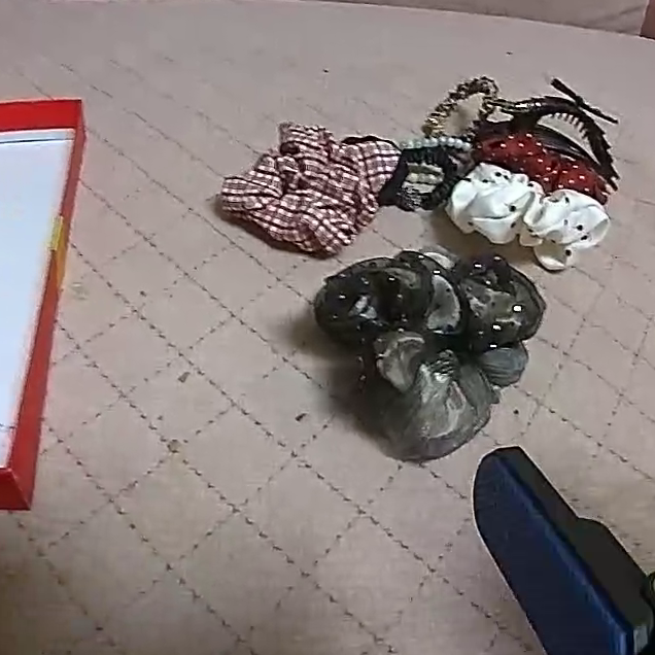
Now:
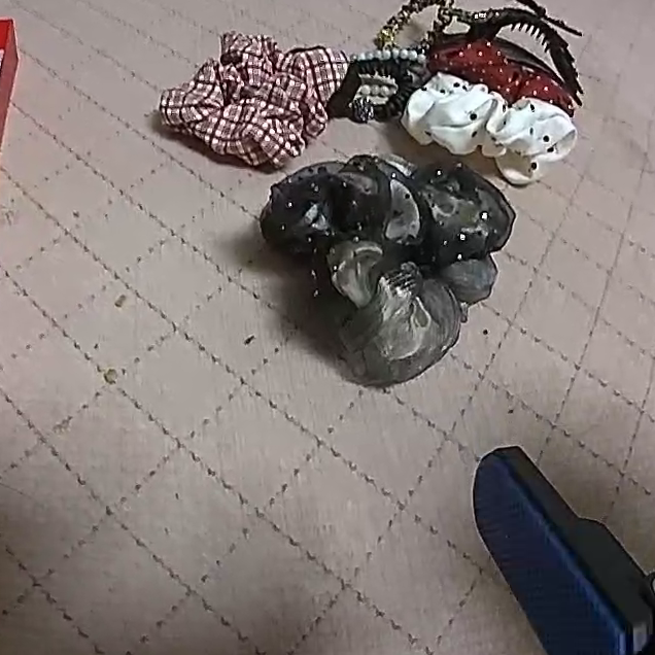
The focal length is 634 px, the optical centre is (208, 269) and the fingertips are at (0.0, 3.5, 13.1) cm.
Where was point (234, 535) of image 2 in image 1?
[280, 591]
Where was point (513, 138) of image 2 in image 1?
[548, 229]
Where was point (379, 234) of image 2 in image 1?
[421, 325]
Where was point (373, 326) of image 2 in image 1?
[413, 408]
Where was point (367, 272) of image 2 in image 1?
[409, 359]
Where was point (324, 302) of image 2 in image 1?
[370, 386]
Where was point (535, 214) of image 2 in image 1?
[567, 299]
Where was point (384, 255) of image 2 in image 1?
[425, 344]
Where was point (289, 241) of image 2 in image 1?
[340, 329]
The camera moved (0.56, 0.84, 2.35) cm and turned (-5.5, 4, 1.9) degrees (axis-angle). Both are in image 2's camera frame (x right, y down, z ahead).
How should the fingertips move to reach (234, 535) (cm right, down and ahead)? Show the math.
Match in image 1: (280, 591)
Lens distortion: too large to triangulate
Depth by eye ≈ 18.4 cm
Right of the camera ≈ 0.8 cm
Down from the camera ≈ 8.2 cm
Offset = (right, down, depth) − fingertips = (0.8, 8.2, 18.4) − (0.0, 3.5, 13.1) = (0.8, 4.7, 5.3) cm
Would closing now pinch that exact spot? no
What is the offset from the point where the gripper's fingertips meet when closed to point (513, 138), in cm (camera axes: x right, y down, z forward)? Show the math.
Match in image 1: (548, 229)
Lens distortion: too large to triangulate
Depth by eye ≈ 26.1 cm
Right of the camera ≈ 13.9 cm
Down from the camera ≈ -6.0 cm
Offset = (right, down, depth) − fingertips = (13.9, -6.0, 26.1) − (0.0, 3.5, 13.1) = (13.9, -9.5, 13.0) cm
Would closing now pinch that exact spot? no
